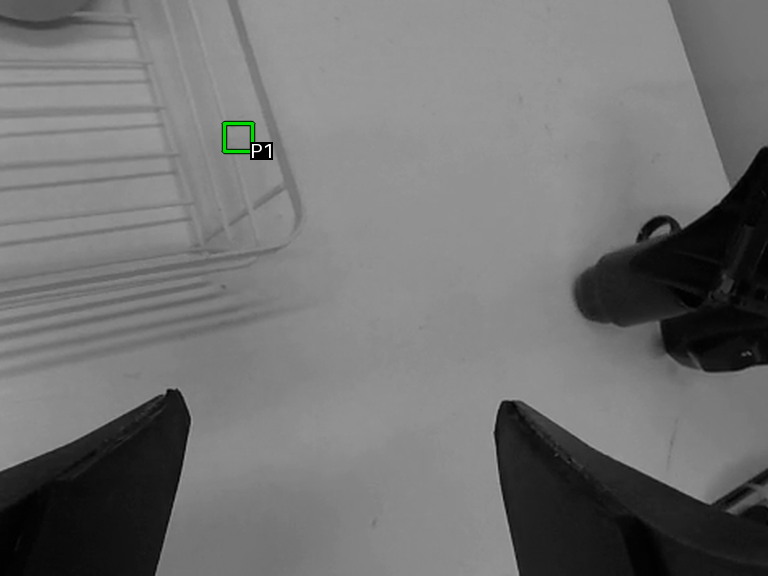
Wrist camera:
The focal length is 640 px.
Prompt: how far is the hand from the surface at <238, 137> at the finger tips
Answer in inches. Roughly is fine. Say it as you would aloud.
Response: twelve inches

